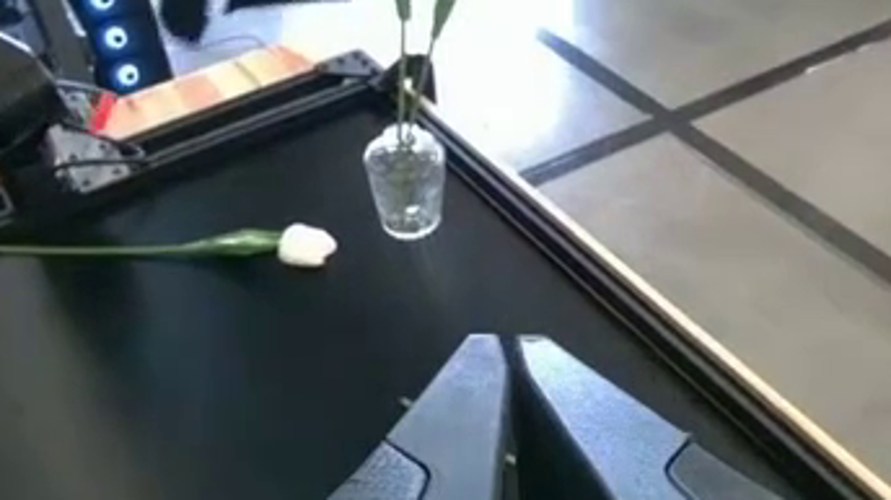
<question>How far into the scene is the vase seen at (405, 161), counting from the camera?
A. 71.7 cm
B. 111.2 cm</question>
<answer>A</answer>
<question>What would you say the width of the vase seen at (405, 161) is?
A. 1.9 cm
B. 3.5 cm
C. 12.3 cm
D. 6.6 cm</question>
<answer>D</answer>
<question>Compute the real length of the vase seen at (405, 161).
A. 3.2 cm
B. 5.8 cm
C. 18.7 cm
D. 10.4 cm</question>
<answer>D</answer>
